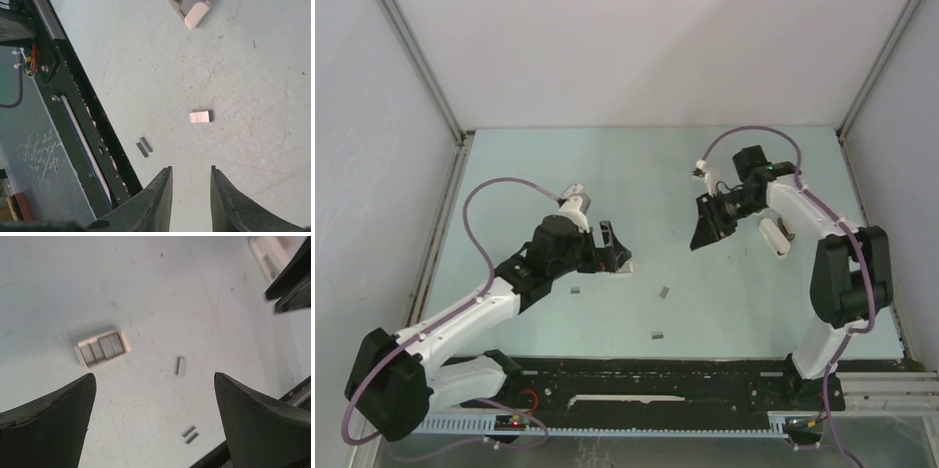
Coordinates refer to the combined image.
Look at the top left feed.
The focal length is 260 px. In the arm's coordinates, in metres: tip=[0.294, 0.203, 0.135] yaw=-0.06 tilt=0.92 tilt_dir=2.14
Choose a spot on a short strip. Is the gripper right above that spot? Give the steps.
Short strip: pixel (145, 145)
Spot straight below the gripper: (270, 141)
Error right in the picture ≈ -0.175 m
Error up in the picture ≈ -0.026 m
Picture right, in the arm's axes = (cos(yaw), sin(yaw)) = (cos(-0.06), sin(-0.06)) = (0.998, -0.060)
Picture up, in the arm's axes = (-sin(yaw), cos(yaw)) = (0.060, 0.998)
Move = error right * picture right + error up * picture up = -0.175 * (0.998, -0.060) + (-0.026) * (0.060, 0.998) = (-0.176, -0.015) m
Target = tip + move = (0.294, 0.203) + (-0.176, -0.015) = (0.118, 0.188) m
Distance to move = sqrt((-0.176)^2 + (-0.015)^2) = 0.177 m
Lined up (within 0.02 m)? 0.177 >= 0.02, so no
